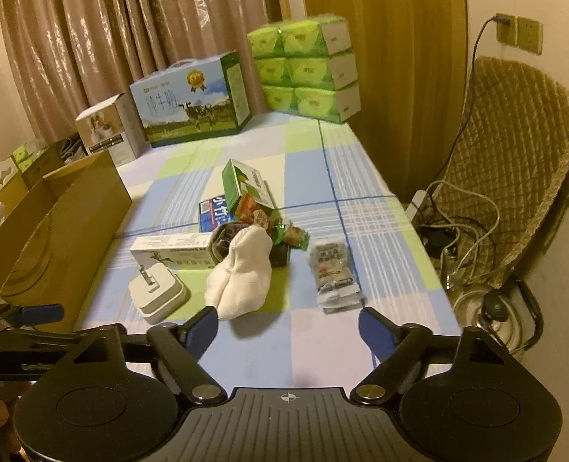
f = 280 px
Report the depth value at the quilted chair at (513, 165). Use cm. 49.6 cm
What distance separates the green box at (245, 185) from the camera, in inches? 15.4 in
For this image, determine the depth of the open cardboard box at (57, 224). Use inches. 11.6 in
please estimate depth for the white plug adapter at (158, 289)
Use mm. 293 mm
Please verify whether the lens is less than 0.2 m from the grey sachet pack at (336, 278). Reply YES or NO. NO
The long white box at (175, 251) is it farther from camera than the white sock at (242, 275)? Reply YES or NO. YES
